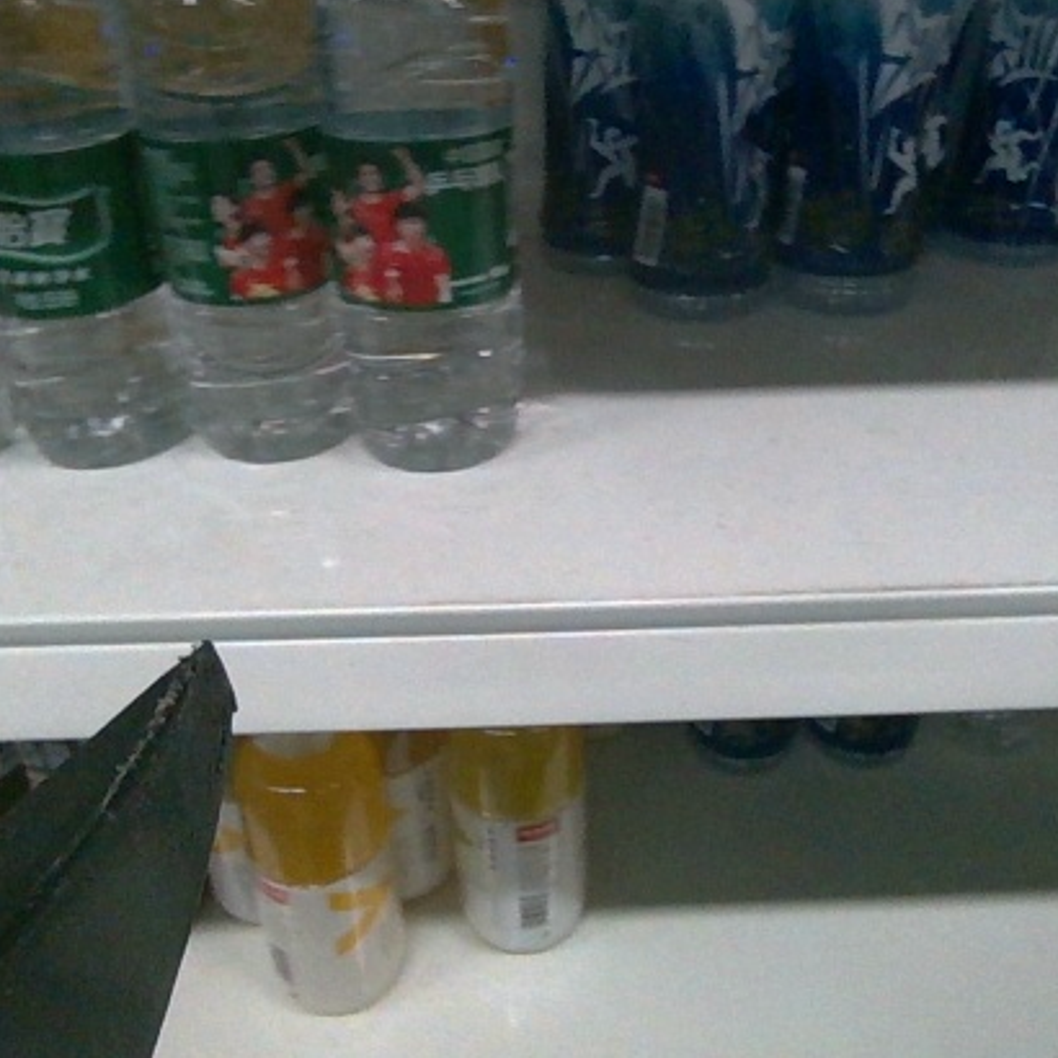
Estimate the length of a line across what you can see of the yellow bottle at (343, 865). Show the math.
True size ≈ 5.8 cm
Opposite edges: (258, 884), (390, 856)
Apparent size = sqrt((390 - 258)^2 + (884 - 856)^2) = 135 px
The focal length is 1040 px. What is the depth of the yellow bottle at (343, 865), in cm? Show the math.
Distance = focal length * true size / apparent size = 1040 * 5.8 / 135 = 44.7 cm
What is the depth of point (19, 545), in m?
0.336
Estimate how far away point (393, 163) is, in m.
0.314
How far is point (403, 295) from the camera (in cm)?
33.4
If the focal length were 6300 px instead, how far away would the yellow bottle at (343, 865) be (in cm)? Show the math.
Distance = focal length * true size / apparent size = 6300 * 5.8 / 135 = 270.7 cm
